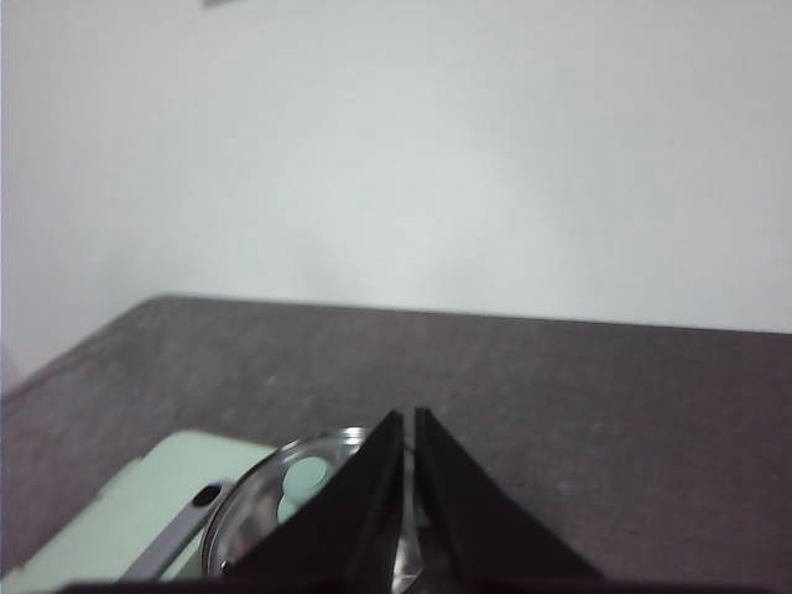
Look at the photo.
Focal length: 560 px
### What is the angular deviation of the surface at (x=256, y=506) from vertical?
28°

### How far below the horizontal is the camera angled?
28°

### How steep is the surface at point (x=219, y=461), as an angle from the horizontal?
0°

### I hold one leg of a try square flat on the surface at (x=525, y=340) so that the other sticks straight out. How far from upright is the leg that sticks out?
0°

